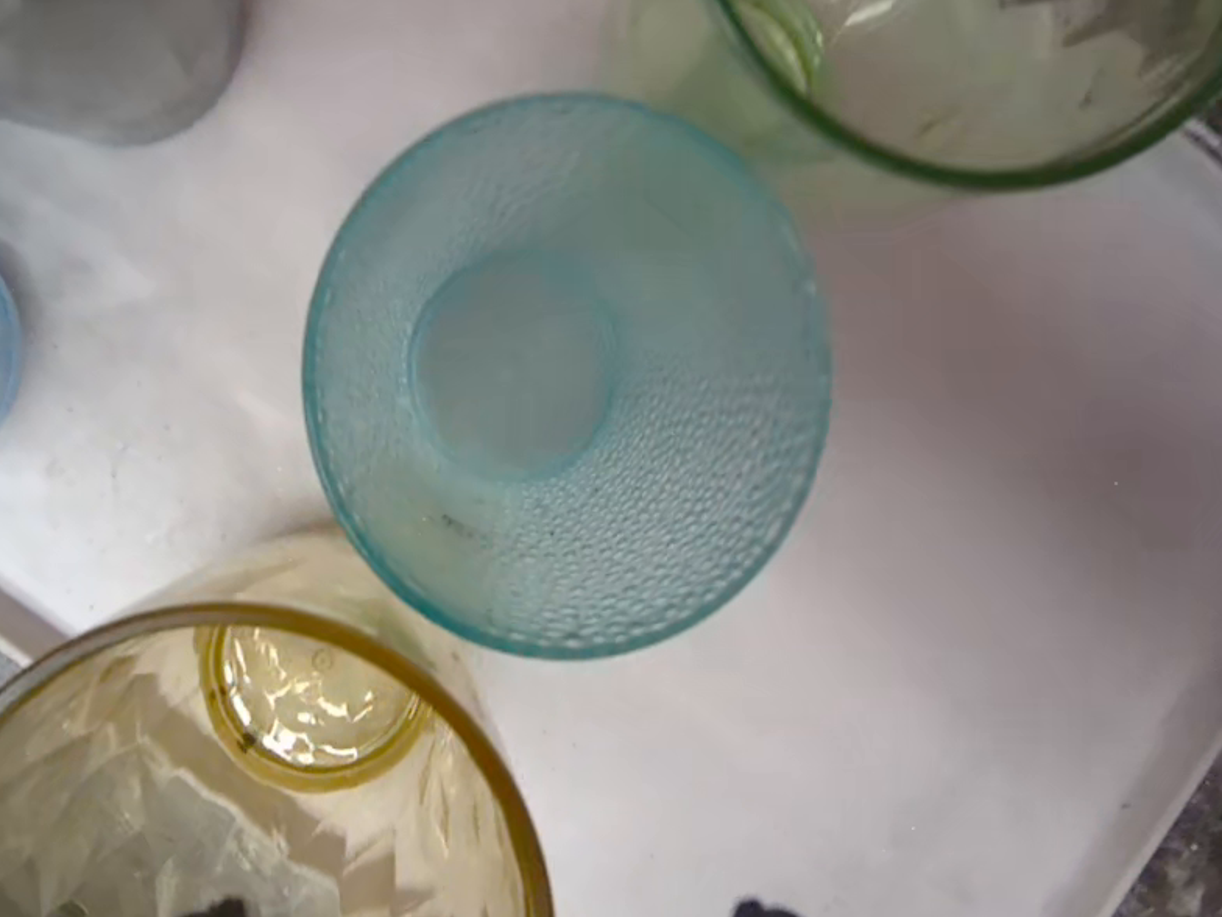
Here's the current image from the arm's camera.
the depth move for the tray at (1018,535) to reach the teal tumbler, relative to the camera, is closer
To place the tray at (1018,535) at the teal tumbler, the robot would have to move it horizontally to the left in the image.
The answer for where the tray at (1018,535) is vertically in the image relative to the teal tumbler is down.
